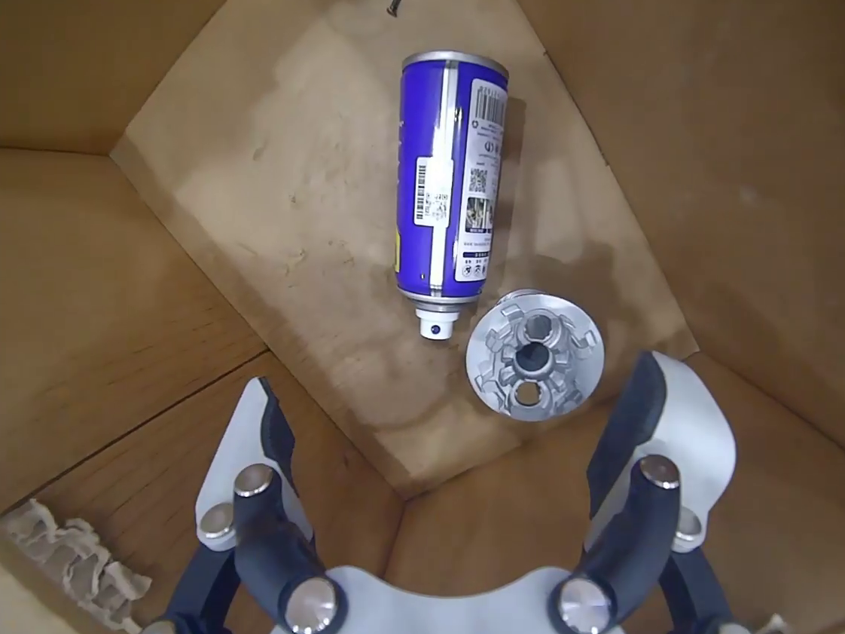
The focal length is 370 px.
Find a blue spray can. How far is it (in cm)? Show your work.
Pixel: (449, 194)
Endpoints: (445, 339), (455, 52)
Apparent size = √((455 − 445)² + (339 − 52)²) = 287 px
Actual size ≈ 12.1 cm
Distance = focal length × actual size ÷ apparent size = 370 × 12.1 ÷ 287 = 15.6 cm
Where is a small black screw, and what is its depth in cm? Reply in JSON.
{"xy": [395, 2], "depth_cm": 16.1}
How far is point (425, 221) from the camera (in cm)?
15.6
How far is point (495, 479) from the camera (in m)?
0.223
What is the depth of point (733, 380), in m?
0.167
